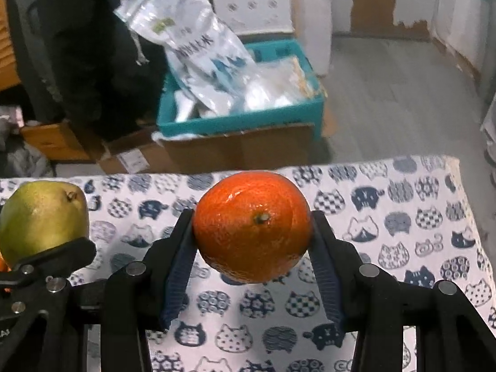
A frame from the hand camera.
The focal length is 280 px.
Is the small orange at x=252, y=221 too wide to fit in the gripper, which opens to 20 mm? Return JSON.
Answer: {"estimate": true}
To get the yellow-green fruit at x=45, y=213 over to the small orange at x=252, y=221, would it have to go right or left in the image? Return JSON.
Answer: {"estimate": "right"}
